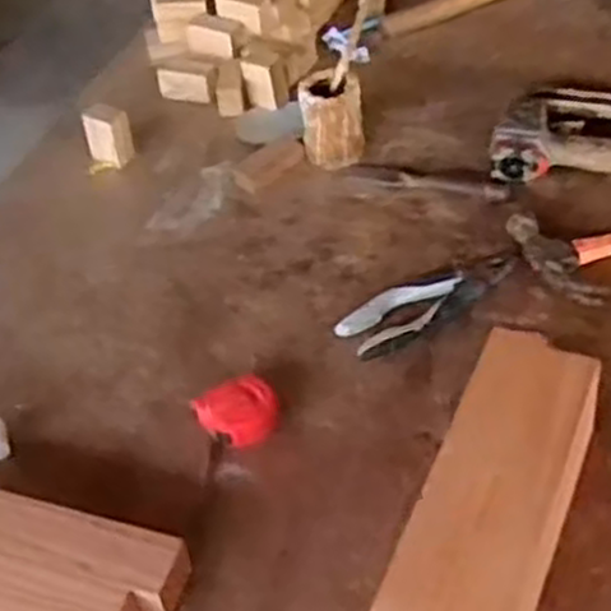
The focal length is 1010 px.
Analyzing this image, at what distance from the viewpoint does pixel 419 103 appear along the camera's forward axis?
3.917ft

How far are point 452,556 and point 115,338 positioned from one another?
16.94 inches

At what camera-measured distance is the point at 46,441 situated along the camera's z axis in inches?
35.34

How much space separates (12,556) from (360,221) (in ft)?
1.605

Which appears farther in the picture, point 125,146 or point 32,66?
point 32,66

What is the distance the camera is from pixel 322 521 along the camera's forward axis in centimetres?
82.2

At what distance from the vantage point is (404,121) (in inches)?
46.01

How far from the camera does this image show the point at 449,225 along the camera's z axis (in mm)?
1043

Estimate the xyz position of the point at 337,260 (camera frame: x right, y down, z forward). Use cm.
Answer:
(3.3, -4.6, 102.8)

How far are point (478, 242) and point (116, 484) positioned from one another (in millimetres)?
430

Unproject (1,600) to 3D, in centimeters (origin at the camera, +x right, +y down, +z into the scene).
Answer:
(-22.1, 21.5, 74.4)

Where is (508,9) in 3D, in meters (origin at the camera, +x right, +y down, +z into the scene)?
(0.262, -0.382, 1.289)

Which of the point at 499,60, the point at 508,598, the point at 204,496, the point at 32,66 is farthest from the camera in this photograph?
the point at 32,66

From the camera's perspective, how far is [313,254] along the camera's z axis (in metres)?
1.037

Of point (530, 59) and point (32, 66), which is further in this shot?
point (32, 66)

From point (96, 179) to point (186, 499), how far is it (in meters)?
0.417

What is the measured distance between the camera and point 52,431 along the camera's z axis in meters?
0.904

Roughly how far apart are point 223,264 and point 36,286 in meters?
0.189

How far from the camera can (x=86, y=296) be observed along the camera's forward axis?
101.7 centimetres

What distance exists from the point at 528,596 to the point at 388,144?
61.4 centimetres

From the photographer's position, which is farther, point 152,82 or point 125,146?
point 152,82

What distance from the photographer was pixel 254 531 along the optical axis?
0.838m

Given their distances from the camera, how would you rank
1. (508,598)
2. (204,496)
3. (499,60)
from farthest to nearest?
(499,60) → (204,496) → (508,598)
